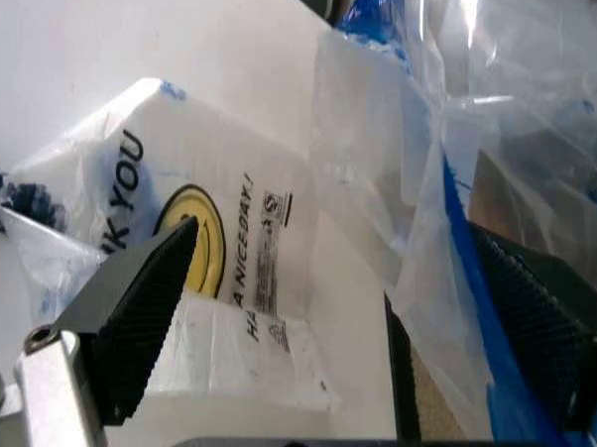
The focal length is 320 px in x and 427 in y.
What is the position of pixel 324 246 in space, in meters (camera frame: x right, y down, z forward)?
(0.044, 0.028, 0.530)

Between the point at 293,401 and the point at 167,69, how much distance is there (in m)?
0.373

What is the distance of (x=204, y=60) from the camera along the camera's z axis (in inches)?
19.79

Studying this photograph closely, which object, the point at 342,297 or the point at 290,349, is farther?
the point at 342,297

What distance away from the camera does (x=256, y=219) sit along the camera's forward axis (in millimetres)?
447

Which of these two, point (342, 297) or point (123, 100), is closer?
point (123, 100)

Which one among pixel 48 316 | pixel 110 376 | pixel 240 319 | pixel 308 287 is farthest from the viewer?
pixel 308 287

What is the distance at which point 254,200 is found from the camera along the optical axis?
0.448 meters

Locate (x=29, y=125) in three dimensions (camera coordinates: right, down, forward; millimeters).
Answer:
(-284, -78, 341)

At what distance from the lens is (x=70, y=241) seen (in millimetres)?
306

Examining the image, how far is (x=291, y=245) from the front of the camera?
1.560 feet

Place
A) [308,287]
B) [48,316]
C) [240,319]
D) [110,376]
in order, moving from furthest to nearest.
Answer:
[308,287], [240,319], [48,316], [110,376]

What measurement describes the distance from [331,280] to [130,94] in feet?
1.110

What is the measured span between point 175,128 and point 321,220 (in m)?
0.254

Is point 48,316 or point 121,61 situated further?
point 121,61

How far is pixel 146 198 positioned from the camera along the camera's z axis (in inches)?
14.31

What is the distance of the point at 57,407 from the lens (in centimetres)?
6.0

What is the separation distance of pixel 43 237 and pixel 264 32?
17.67 inches

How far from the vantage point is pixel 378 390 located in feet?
1.652

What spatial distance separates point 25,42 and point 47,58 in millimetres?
22

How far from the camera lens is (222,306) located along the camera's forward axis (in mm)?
358

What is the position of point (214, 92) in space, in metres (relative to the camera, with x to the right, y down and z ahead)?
(-0.127, -0.150, 0.495)

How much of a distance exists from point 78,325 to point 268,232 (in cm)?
38.4
